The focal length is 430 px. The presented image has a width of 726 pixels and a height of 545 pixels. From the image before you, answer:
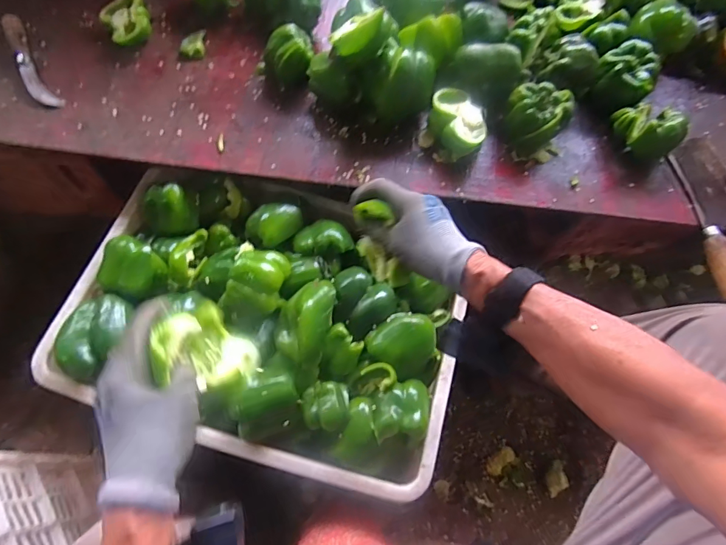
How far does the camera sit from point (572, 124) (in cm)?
67.5

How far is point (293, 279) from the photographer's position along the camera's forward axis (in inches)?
23.02

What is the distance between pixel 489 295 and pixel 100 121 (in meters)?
0.599

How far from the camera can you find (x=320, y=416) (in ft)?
1.670

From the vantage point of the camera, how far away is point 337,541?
502 millimetres

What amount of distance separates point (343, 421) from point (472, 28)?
0.600 meters

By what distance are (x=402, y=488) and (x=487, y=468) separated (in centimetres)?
35.2

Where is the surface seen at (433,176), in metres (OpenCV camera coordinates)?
(0.101, -0.138, 0.621)

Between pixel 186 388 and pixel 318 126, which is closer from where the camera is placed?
pixel 186 388

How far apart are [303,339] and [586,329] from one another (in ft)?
0.998

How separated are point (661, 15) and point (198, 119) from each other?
2.404ft

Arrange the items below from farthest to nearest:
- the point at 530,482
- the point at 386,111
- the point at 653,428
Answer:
the point at 530,482 > the point at 386,111 > the point at 653,428

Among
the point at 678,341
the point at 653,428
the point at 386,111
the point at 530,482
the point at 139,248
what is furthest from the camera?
the point at 530,482

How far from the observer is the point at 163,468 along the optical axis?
291mm

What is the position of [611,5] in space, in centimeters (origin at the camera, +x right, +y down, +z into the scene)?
(38.9, -41.9, 67.9)

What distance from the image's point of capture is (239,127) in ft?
2.083

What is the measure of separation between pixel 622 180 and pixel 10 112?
90.0cm

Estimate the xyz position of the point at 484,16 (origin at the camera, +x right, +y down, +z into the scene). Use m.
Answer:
(0.182, -0.383, 0.649)

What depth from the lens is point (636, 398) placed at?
318mm

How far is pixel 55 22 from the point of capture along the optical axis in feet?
2.394

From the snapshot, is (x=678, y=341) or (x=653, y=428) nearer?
(x=653, y=428)

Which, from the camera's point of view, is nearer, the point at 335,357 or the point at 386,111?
the point at 335,357

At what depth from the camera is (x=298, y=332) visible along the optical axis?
51.9cm
